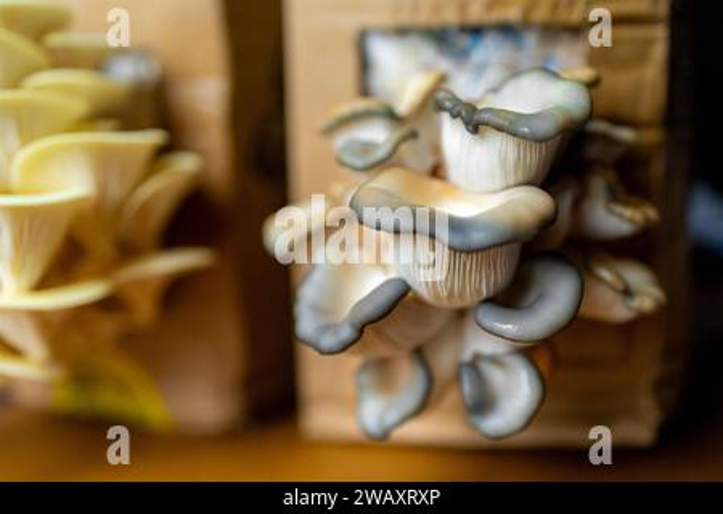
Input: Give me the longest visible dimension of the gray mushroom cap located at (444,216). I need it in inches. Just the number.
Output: 3
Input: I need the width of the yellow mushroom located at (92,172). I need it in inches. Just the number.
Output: 2
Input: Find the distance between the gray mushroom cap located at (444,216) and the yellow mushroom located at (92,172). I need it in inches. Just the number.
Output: 6
